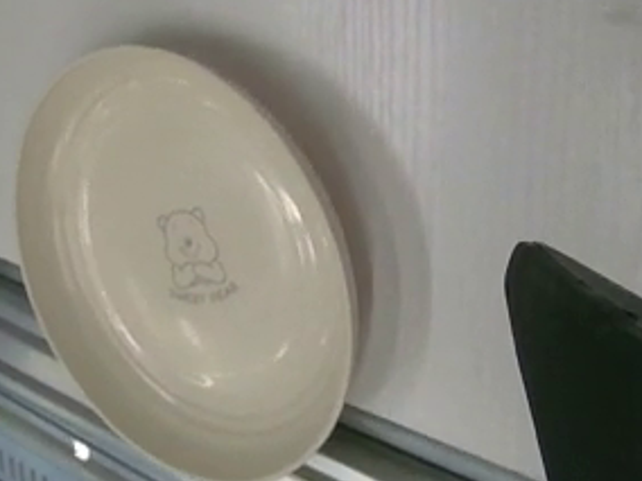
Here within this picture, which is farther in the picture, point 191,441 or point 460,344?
point 191,441

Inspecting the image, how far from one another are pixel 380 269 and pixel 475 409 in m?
0.063

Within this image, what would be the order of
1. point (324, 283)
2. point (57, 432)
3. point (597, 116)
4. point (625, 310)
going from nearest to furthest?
point (625, 310) < point (597, 116) < point (324, 283) < point (57, 432)

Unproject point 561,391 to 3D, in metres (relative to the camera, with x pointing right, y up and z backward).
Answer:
(0.034, -0.021, -0.130)

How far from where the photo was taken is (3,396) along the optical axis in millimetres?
541

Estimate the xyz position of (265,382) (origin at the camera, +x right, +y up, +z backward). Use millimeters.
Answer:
(-25, -62, -403)

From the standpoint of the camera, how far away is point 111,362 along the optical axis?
448mm

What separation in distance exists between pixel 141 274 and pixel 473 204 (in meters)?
0.186

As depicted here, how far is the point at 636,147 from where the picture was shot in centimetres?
27.6

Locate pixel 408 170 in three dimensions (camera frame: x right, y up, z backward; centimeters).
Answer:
(3.2, 2.6, -32.6)

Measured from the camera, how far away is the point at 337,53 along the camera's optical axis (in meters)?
0.323

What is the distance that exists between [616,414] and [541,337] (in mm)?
27

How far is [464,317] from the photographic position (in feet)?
1.098

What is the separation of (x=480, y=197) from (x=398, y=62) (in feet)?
0.181

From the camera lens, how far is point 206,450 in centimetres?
41.9

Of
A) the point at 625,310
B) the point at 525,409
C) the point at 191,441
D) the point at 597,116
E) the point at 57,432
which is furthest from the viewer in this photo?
the point at 57,432

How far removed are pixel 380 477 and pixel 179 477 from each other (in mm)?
127

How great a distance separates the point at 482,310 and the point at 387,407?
0.067 meters

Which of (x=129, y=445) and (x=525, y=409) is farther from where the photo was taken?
(x=129, y=445)

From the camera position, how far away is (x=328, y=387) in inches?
14.61

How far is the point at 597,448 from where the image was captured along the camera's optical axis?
11.8 cm

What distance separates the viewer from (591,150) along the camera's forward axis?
28.4cm
